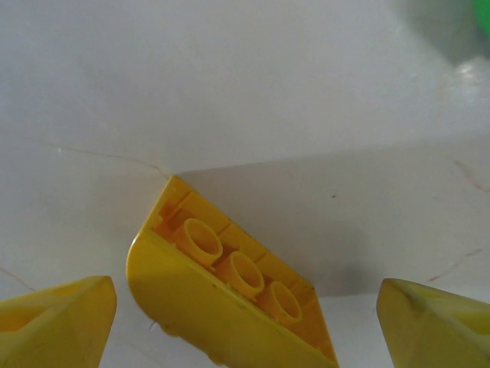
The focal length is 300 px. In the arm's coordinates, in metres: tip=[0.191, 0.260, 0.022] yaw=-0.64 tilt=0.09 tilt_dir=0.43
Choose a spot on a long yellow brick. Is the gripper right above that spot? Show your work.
Long yellow brick: pixel (230, 300)
Going straight down, the gripper lands at: (247, 291)
Gap right in the image ≈ -0.004 m
Gap up in the image ≈ 0.014 m (as if seen from straight overhead; perspective puts the point's pixel below the landing spot)
Image right, in the arm's axes = (cos(yaw), sin(yaw)) = (cos(-0.64), sin(-0.64)) = (0.802, -0.597)
Image up, in the arm's axes = (-sin(yaw), cos(yaw)) = (0.597, 0.802)
Move = gap right × image right + gap up × image up = -0.004 × (0.802, -0.597) + 0.014 × (0.597, 0.802) = (0.005, 0.014) m
Target = tip + move = (0.191, 0.260) + (0.005, 0.014) = (0.196, 0.274) m
Length of the move = √(0.005² + 0.014²) = 0.015 m
Lined up (within 0.02 m)? 0.015 < 0.02, so yes
